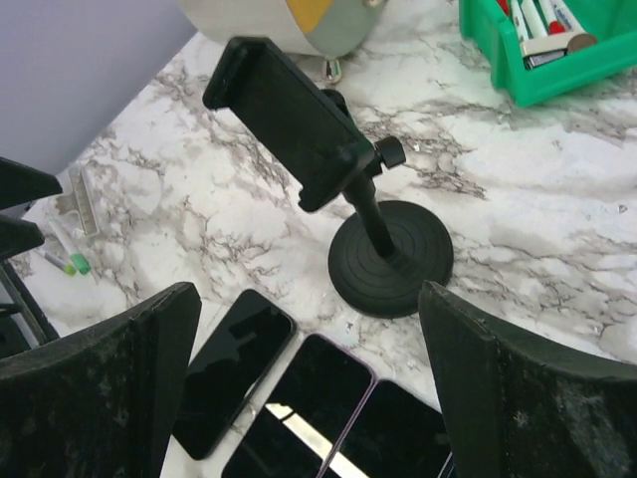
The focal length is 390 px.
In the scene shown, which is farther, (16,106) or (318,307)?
(16,106)

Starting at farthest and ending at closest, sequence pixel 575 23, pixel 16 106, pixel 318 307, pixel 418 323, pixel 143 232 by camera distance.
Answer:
pixel 16 106 → pixel 143 232 → pixel 575 23 → pixel 318 307 → pixel 418 323

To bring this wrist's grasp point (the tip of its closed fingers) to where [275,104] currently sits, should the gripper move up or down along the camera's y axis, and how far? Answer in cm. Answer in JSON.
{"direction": "up", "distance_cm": 7.8}

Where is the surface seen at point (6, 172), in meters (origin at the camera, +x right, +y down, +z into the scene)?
(-0.211, -0.046, 0.258)

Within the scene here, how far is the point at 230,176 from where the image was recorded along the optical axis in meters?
0.471

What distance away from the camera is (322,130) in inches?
6.40

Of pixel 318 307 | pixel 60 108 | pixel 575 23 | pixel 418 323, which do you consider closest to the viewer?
pixel 418 323

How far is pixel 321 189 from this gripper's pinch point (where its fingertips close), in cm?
4.3

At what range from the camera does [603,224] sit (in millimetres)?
313

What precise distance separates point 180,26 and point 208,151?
1.057ft

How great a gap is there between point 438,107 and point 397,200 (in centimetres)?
12.9

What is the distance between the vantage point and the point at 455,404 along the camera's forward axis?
0.360 ft

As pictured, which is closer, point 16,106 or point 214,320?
point 214,320

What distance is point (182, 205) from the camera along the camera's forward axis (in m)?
0.477

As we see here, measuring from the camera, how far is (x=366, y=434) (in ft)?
0.963

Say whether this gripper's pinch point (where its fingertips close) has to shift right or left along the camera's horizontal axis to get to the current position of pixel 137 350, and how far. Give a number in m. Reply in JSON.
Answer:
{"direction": "left", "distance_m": 0.042}

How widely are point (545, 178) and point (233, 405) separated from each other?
0.341 metres

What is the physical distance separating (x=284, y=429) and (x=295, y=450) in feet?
0.060

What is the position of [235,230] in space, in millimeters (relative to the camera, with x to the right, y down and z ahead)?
(-95, -13, 432)

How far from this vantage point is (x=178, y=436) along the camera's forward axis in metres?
0.344

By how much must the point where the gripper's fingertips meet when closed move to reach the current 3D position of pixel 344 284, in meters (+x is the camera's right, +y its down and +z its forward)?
(0.027, 0.018, 0.199)

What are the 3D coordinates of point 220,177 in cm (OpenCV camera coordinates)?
(-12.3, -7.8, 47.6)

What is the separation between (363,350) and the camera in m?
0.332

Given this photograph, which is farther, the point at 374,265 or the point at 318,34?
the point at 318,34

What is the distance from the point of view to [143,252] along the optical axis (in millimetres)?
464

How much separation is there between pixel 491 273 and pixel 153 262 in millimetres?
360

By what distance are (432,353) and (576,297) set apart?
0.229 metres
